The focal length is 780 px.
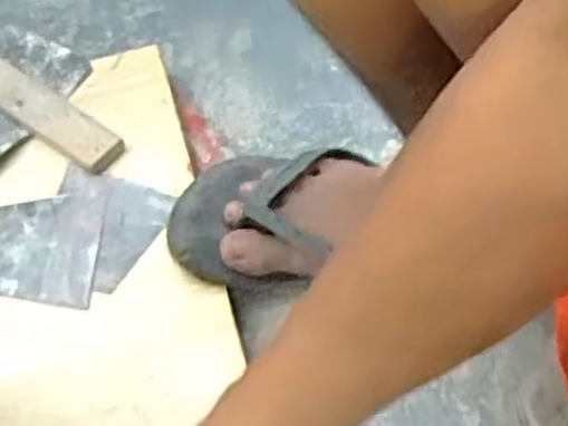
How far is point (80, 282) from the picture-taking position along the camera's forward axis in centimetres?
60.7

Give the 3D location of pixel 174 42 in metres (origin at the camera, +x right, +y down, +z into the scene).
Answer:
(-0.109, -0.169, 0.781)

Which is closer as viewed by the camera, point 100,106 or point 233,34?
point 100,106

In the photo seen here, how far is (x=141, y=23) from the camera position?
80.4cm

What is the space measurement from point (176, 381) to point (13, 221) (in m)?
0.197

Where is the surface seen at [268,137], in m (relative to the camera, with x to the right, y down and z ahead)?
(-0.014, -0.068, 0.708)

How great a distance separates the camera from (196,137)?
68.6cm

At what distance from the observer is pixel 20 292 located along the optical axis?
0.608m

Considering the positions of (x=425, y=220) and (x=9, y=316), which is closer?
(x=425, y=220)

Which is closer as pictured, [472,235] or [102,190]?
[472,235]

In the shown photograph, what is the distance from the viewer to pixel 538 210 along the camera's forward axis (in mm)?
276

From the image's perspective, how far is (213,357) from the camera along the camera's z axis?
575 mm

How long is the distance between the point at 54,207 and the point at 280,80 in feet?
0.801

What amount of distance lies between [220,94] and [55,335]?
0.278 metres

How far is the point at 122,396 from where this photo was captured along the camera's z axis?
0.563 m

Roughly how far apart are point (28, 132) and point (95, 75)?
7.9 centimetres

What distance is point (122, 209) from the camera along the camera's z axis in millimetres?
639

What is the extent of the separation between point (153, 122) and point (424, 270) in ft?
1.416

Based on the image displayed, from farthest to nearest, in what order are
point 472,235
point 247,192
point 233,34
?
point 233,34
point 247,192
point 472,235

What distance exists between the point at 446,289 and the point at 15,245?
43.5 centimetres

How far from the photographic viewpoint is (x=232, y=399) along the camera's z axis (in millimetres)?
327

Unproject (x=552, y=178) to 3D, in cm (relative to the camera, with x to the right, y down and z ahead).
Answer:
(9.4, -1.2, 27.0)

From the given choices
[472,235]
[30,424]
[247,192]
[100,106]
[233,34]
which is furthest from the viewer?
[233,34]
